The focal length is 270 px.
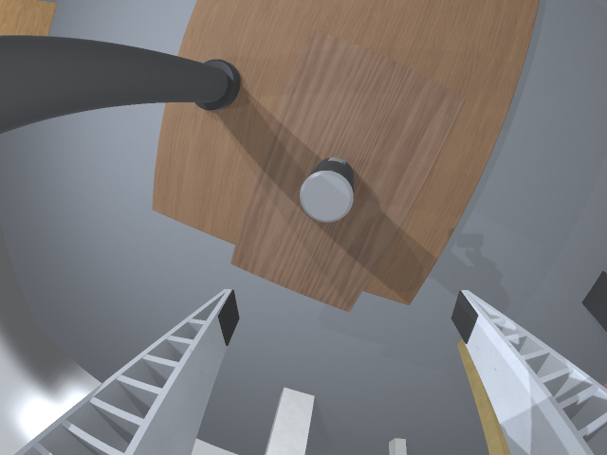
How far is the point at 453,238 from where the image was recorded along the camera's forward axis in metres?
1.15

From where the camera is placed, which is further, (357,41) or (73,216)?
(73,216)

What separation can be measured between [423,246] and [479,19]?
0.42 m

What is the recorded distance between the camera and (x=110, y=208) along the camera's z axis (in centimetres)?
147.6

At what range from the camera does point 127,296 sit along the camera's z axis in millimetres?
1793

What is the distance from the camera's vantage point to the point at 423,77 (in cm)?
33.7

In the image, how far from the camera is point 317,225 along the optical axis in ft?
1.53

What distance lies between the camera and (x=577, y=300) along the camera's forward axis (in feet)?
3.65

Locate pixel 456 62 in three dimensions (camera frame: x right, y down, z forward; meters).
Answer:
(0.236, -0.265, 0.315)

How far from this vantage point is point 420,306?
1.33 meters

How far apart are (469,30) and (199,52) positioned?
462 mm

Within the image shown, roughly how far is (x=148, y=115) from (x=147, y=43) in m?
0.41

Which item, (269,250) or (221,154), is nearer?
(221,154)

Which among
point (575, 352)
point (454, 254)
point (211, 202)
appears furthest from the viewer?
point (575, 352)

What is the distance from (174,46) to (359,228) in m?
1.31

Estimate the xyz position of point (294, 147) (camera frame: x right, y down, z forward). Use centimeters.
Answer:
(-1.6, -13.0, 42.2)

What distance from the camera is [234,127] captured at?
0.43m
